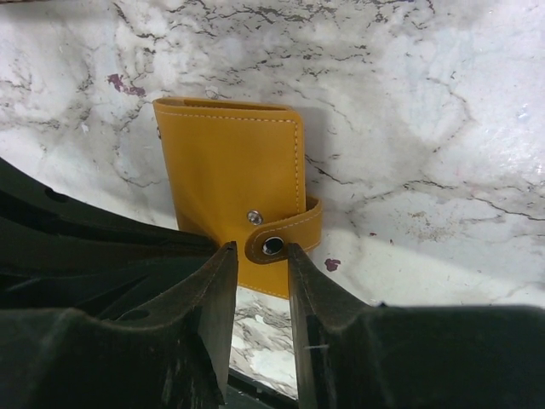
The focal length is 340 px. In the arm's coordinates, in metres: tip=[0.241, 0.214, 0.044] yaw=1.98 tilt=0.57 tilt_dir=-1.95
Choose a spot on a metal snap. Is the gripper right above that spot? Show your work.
Metal snap: pixel (273, 244)
Where the gripper would land: (262, 250)
Offset right in the image: about 0.005 m
Offset up in the image: about 0.004 m
Image right, in the arm's axes = (cos(yaw), sin(yaw)) = (cos(1.98), sin(1.98)) = (-0.398, 0.917)
Image up, in the arm's axes = (-sin(yaw), cos(yaw)) = (-0.917, -0.398)
Move = offset right * image right + offset up * image up = 0.005 * (-0.398, 0.917) + 0.004 * (-0.917, -0.398) = (-0.006, 0.003) m
Target = tip + move = (0.241, 0.214) + (-0.006, 0.003) = (0.235, 0.217) m
Distance to move = sqrt((-0.006)^2 + 0.003^2) = 0.007 m
Lined up (within 0.02 m)? 0.007 < 0.02, so yes
